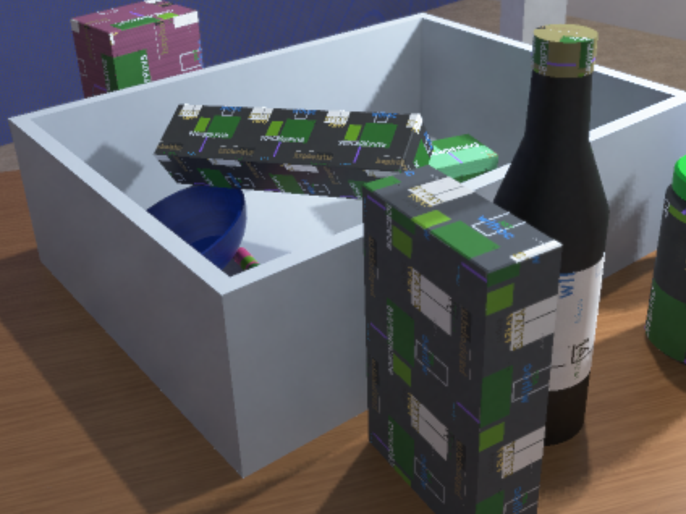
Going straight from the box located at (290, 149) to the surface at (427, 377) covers 9.1 inches.
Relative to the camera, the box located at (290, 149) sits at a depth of 23.9 inches.
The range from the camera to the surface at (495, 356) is 15.2 inches.
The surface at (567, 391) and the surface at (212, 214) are 12.4 inches apart.
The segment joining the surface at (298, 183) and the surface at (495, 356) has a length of 10.6 inches.
